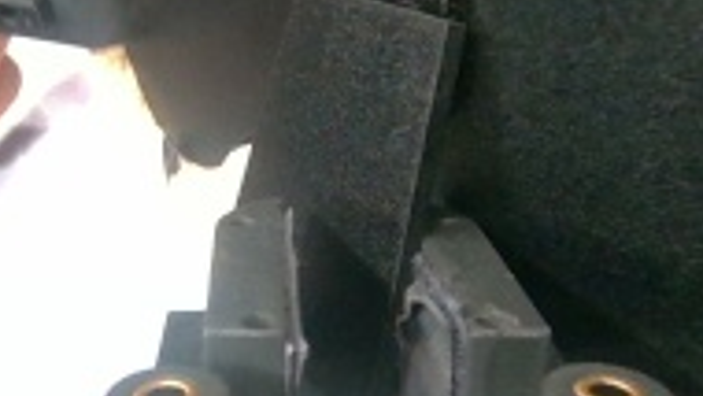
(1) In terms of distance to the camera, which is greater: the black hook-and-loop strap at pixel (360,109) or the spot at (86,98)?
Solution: the spot at (86,98)
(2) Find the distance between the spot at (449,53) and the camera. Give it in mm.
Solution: 105 mm
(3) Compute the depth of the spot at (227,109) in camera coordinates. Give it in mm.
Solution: 176 mm
